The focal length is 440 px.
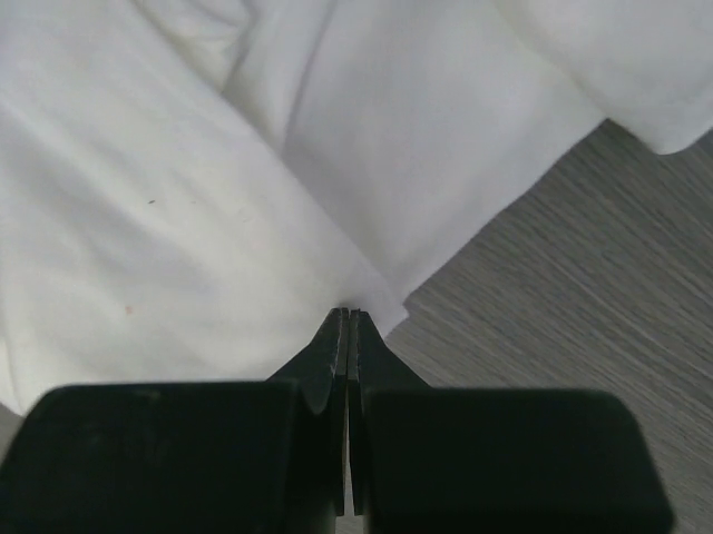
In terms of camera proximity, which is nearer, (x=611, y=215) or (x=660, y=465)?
(x=611, y=215)

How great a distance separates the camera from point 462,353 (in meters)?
0.182

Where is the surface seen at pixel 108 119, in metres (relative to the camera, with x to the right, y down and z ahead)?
(-0.071, -0.042, 0.122)

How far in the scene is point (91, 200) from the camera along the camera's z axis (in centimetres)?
13.1

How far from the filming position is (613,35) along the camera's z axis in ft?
0.377

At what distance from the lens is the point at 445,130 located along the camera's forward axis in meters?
0.139

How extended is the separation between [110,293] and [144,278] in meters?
0.011

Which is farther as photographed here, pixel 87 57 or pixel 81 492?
pixel 87 57

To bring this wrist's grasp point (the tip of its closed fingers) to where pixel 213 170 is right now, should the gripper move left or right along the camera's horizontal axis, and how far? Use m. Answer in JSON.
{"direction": "left", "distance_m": 0.040}

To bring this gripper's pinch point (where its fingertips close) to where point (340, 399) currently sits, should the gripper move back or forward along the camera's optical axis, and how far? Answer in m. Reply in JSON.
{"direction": "back", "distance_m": 0.074}

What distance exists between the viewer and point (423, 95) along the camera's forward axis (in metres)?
0.135

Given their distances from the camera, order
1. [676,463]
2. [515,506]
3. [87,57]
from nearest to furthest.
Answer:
[515,506] < [87,57] < [676,463]

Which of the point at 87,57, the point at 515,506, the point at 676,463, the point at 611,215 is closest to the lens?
the point at 515,506

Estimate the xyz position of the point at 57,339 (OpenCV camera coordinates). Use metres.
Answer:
(-0.097, 0.024, 0.139)

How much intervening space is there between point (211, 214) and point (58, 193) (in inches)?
1.76

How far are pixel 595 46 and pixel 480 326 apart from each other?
4.09 inches

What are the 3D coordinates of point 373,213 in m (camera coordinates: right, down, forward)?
(0.005, -0.018, 0.148)

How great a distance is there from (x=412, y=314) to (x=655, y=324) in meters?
0.101

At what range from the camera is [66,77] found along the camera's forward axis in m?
0.117

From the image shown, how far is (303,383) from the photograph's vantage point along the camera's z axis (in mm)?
83

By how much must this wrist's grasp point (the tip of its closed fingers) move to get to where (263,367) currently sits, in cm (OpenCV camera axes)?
(-3.1, 1.9, 0.8)

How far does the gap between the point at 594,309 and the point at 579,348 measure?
19mm

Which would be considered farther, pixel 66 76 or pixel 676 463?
pixel 676 463

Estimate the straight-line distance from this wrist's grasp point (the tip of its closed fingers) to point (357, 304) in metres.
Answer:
0.006

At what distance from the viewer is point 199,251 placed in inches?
5.51

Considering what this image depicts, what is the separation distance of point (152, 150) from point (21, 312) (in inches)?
2.62

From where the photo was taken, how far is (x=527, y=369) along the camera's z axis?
0.610ft
